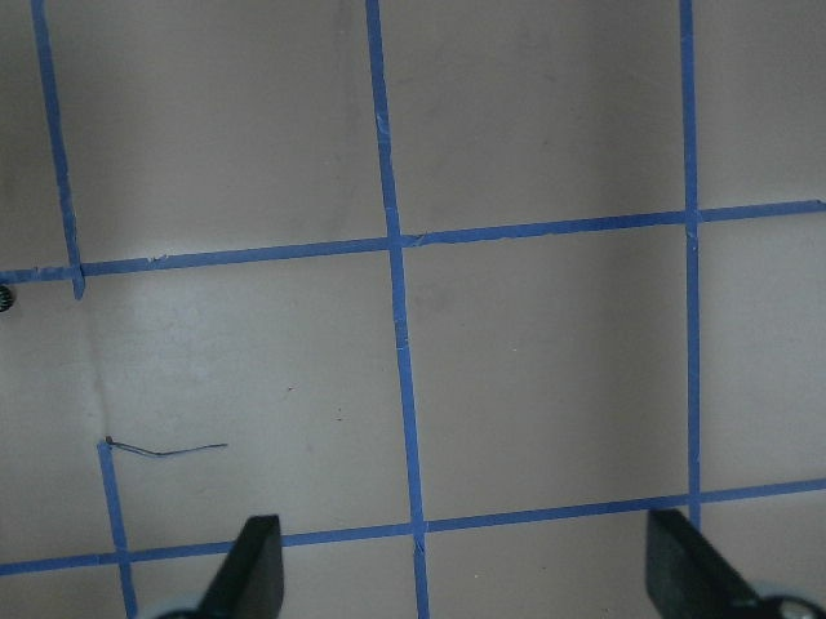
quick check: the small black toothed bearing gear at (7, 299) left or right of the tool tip Left for the small black toothed bearing gear at (7, 299).
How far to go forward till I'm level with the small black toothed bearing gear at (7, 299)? I'd say 30.4 cm.
